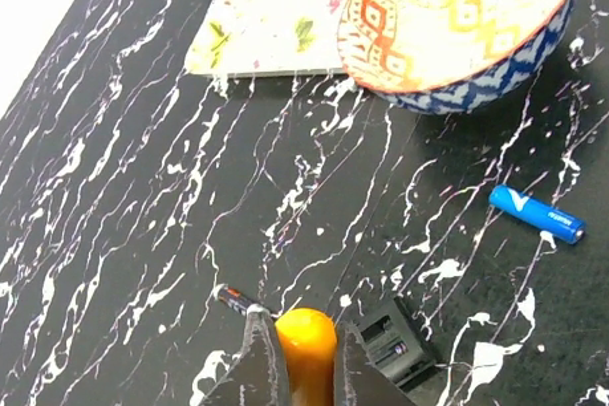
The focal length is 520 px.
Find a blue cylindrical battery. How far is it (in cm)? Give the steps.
Pixel: (536, 212)
Edges: (492, 192), (583, 236)
Size in pixels = √((583 - 492)² + (236 - 192)²) = 101 px
Physical size ≈ 4.4 cm
Depth = focal length × physical size / size in pixels = 520 × 4.4 / 101 = 22.7 cm
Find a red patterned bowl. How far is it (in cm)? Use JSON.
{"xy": [467, 11], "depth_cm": 28.3}
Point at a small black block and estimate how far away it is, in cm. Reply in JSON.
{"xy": [400, 340], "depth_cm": 23.8}
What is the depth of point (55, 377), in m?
0.380
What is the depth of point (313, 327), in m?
0.125
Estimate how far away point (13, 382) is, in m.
0.406
